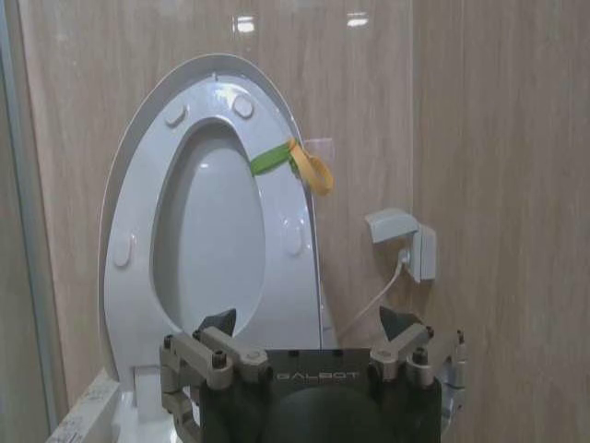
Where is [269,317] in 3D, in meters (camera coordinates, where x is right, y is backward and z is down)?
(-0.045, -0.467, 0.105)

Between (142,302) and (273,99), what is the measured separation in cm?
34.9

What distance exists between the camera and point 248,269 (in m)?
0.543

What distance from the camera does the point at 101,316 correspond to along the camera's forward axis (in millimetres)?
507

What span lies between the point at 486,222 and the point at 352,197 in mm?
328

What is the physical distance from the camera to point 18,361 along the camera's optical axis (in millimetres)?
790

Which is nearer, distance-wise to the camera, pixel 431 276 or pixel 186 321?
pixel 186 321

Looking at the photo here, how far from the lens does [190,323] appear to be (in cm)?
54.3

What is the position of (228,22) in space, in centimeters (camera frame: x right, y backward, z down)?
(-18.9, -79.8, -41.5)

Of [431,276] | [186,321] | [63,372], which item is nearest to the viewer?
[186,321]

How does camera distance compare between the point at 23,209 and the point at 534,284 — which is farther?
the point at 23,209

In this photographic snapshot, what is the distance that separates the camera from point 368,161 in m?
0.803

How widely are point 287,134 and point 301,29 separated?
38.6 centimetres

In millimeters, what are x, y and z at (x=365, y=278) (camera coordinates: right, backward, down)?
(184, -817, 103)

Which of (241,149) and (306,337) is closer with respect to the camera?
(306,337)

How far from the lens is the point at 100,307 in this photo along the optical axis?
1.666ft

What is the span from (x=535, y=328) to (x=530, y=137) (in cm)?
21.8

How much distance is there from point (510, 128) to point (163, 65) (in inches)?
31.98

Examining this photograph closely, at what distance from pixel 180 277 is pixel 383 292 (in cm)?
52.9

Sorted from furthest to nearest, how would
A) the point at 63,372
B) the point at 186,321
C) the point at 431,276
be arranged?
1. the point at 63,372
2. the point at 431,276
3. the point at 186,321

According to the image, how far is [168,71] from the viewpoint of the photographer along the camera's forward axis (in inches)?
31.75

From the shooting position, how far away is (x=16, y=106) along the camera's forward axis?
31.17 inches

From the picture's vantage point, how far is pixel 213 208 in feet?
1.825
